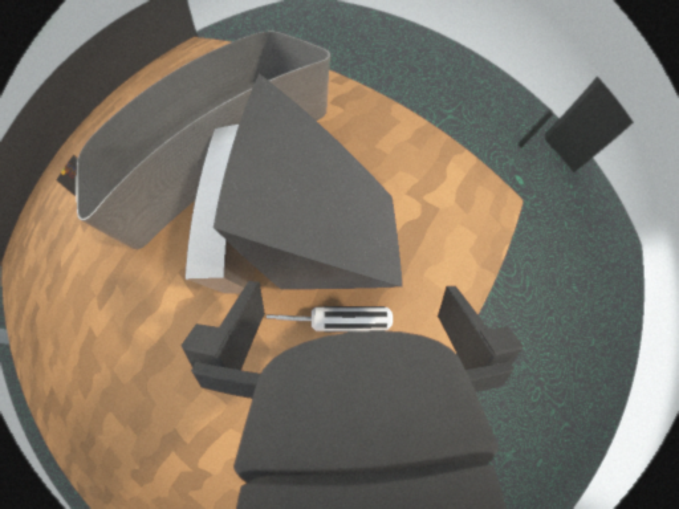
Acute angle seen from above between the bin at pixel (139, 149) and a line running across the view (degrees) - 42 degrees
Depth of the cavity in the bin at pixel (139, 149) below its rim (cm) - 8.2 centimeters
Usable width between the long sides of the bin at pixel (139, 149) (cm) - 14.9 centimeters
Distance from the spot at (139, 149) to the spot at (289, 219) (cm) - 31.6 centimeters
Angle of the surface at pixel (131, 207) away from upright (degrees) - 0 degrees
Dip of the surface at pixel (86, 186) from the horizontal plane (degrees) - 90 degrees
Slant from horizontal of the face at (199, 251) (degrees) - 0 degrees
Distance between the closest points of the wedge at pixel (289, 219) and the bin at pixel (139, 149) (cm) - 6.7 centimeters
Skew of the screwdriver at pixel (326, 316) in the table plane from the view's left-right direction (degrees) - 0 degrees
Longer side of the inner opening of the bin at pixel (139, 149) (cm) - 30.1 centimeters
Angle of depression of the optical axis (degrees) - 73 degrees
